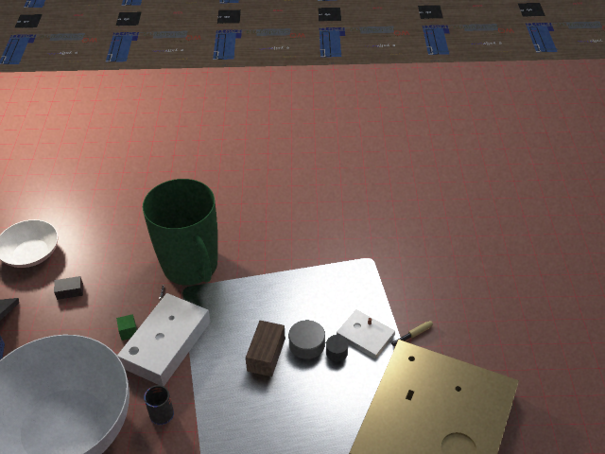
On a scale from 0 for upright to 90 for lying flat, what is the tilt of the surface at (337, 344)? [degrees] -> Roughly 90 deg
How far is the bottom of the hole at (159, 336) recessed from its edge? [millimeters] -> Roughly 4 millimeters
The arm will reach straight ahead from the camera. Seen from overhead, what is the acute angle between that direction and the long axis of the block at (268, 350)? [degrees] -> Roughly 16 deg
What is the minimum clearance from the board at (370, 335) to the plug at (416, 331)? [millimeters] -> Roughly 4 millimeters
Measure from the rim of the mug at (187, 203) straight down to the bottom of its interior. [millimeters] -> Roughly 122 millimeters
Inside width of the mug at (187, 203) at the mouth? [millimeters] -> Roughly 96 millimeters
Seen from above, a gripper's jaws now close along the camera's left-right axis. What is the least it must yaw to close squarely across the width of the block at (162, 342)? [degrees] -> Roughly 28 deg
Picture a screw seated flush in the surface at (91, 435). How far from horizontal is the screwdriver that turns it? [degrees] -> Roughly 90 deg
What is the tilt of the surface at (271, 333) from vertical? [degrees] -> Roughly 90 deg
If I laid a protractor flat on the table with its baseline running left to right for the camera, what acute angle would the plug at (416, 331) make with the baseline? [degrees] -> Roughly 32 deg
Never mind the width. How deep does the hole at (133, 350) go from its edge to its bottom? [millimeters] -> Roughly 8 millimeters
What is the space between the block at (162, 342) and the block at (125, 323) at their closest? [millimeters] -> Roughly 8 millimeters
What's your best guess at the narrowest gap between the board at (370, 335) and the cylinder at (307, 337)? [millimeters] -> Roughly 16 millimeters
